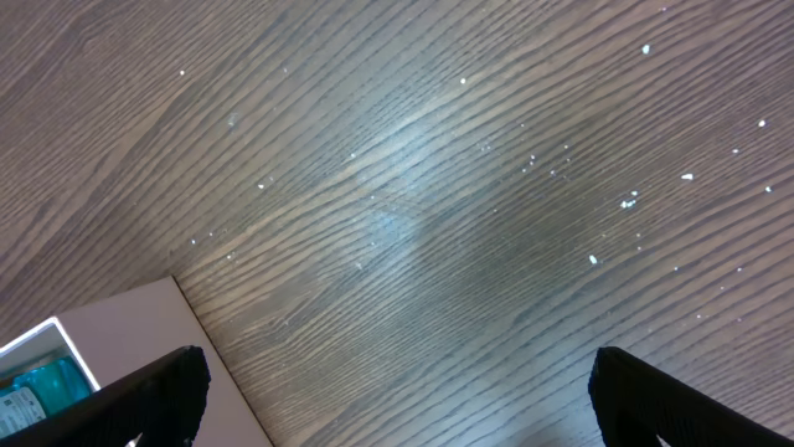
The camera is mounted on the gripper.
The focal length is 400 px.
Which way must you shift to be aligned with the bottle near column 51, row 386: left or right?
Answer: To reach the bottle near column 51, row 386, the hand has to go left.
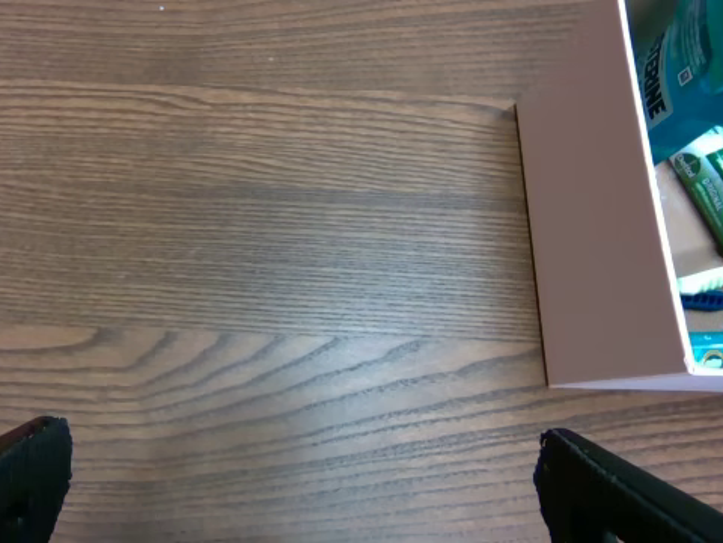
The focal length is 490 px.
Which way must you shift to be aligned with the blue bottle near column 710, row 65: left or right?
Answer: To reach the blue bottle near column 710, row 65, the hand has to go right.
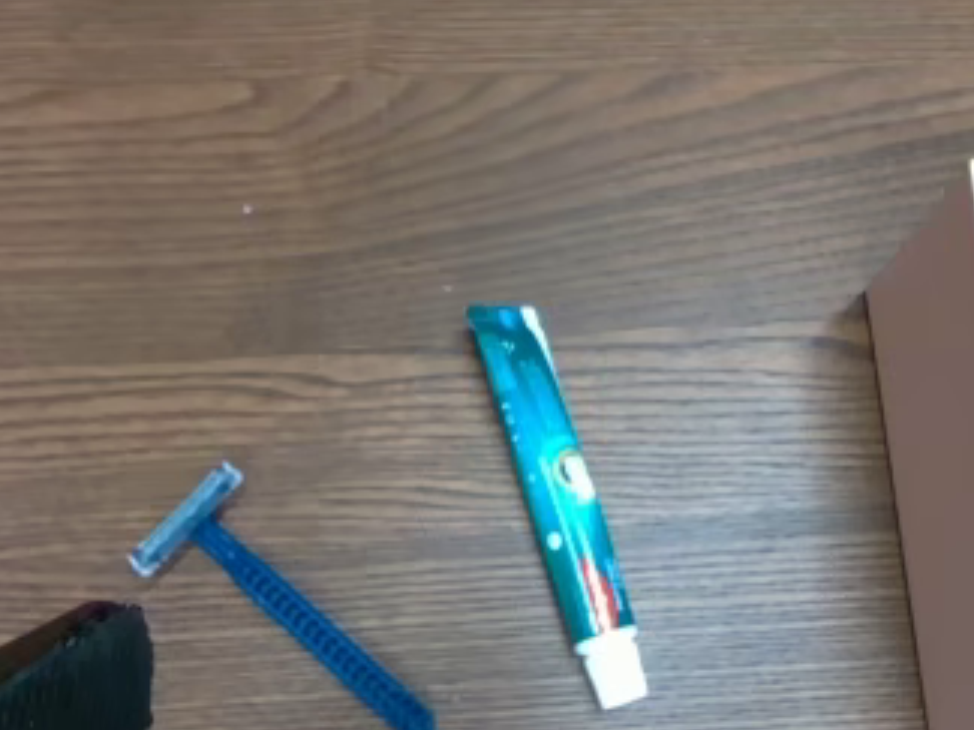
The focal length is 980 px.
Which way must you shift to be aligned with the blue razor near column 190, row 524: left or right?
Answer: To reach the blue razor near column 190, row 524, the hand has to go left.
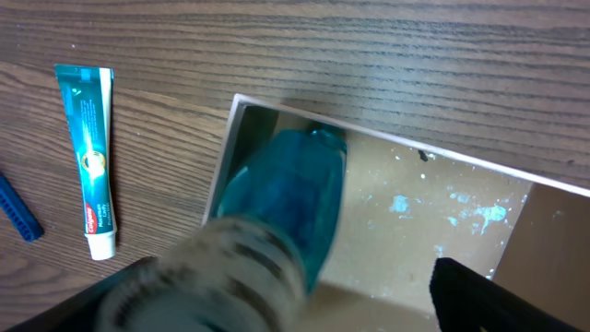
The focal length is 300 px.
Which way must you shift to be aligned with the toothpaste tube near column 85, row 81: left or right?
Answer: To reach the toothpaste tube near column 85, row 81, the hand has to go left.
